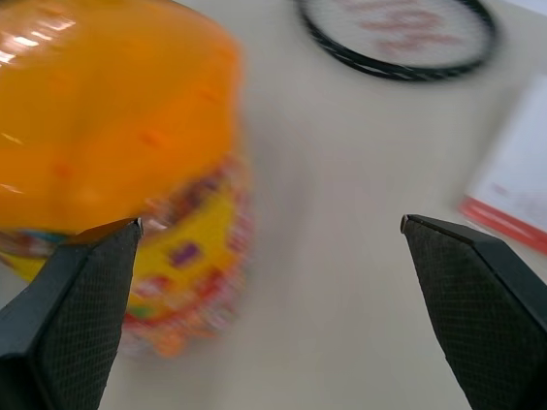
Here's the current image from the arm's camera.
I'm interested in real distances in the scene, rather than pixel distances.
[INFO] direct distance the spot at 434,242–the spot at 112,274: 7 centimetres
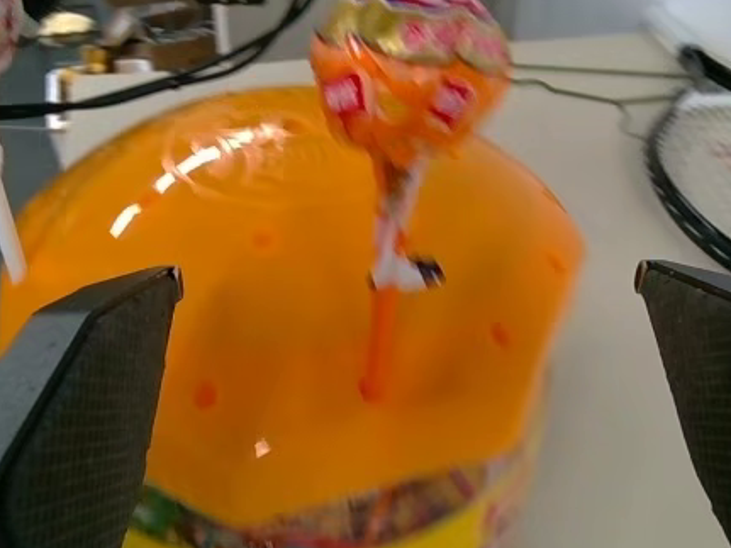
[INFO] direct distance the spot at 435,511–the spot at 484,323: 4 centimetres
